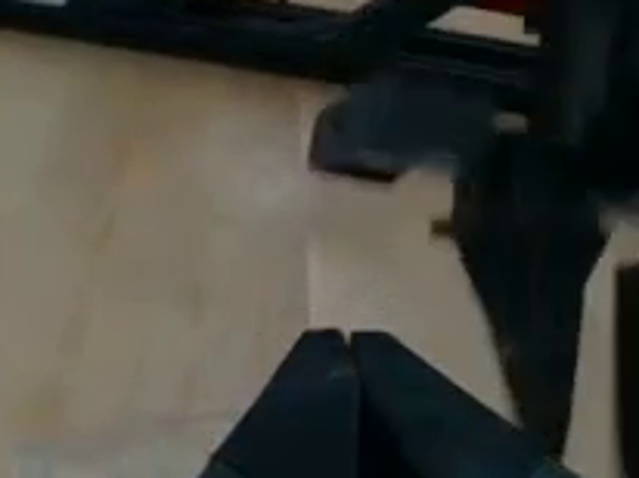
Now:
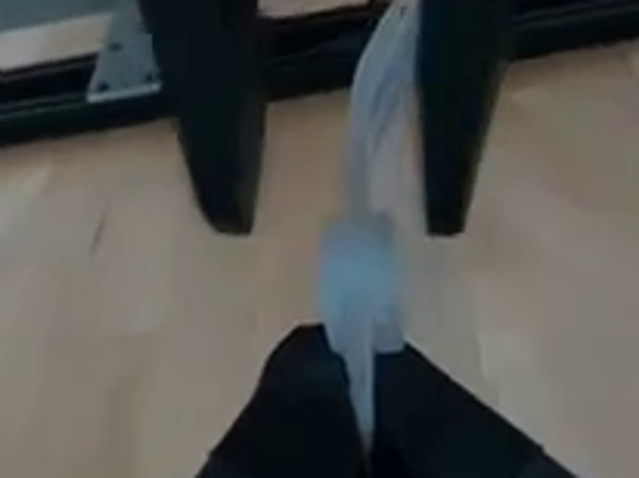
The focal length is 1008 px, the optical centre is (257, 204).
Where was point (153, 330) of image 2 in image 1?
[7, 216]
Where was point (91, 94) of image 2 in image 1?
out of view
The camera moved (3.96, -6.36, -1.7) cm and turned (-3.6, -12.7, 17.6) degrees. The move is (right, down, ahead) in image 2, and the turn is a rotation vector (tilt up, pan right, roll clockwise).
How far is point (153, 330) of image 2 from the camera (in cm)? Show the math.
Same point in image 1: (7, 216)
Lens distortion: small
Without the rotation = (7, 216) rotated by (3.6, 12.7, -17.6) degrees = (237, 193)
Disparity in y = 193 - 330 = -137 px
Pixels from centre = 193 - 204 = -11 px
Depth = (focal length · move down - pixels from centre · move ahead) / disparity = (1008 · (-6.36) - (-11) · (-1.7)) / (-137) = (-6410.88 - 18.7) / (-137) = -6429.58 / (-137) = 46.9 cm
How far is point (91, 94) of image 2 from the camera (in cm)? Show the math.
Same point in image 1: out of view, so can't triangulate
Depth by eye ≈ 62.8 cm
